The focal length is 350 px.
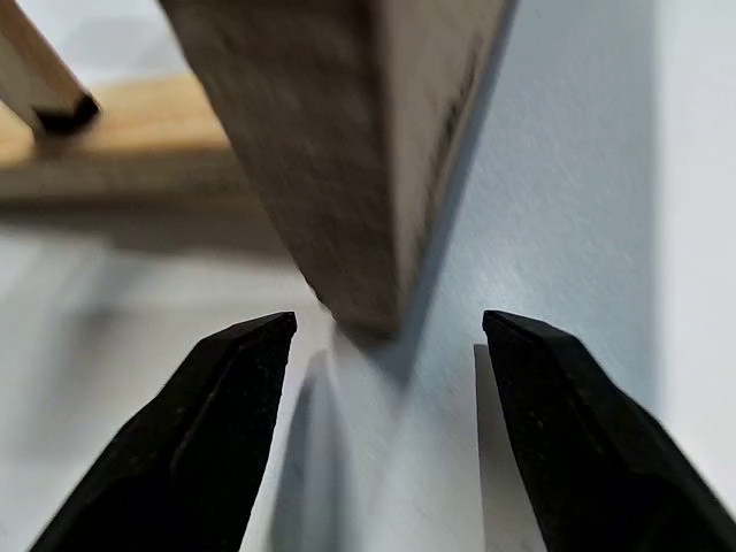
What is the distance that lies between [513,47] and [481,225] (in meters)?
0.100

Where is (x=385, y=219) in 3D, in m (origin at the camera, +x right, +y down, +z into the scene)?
(0.001, -0.014, 0.062)

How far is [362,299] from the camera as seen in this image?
0.296ft

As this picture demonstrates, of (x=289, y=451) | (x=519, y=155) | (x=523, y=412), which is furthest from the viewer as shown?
(x=519, y=155)

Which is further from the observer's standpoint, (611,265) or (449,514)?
(611,265)

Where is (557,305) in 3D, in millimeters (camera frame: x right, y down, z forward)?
(57, 2, 112)

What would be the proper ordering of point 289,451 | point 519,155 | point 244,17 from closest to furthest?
1. point 244,17
2. point 289,451
3. point 519,155

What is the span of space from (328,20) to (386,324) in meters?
0.082

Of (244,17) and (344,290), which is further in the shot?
(344,290)

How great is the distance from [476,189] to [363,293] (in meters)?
0.073

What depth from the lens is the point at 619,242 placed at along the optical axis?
0.119m

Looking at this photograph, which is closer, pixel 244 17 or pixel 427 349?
pixel 244 17

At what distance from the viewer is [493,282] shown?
0.117 metres

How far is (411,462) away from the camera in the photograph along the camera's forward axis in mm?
97

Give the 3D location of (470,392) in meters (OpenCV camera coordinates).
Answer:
(0.027, 0.028, 0.103)

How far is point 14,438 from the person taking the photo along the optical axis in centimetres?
11.1

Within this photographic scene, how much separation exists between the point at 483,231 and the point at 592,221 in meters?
0.038

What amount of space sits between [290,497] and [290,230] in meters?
0.073

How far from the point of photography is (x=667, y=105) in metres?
0.140

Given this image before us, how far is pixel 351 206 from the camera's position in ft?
0.201

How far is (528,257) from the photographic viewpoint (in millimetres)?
120

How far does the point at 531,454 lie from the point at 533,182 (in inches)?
3.94

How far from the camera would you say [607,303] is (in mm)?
111
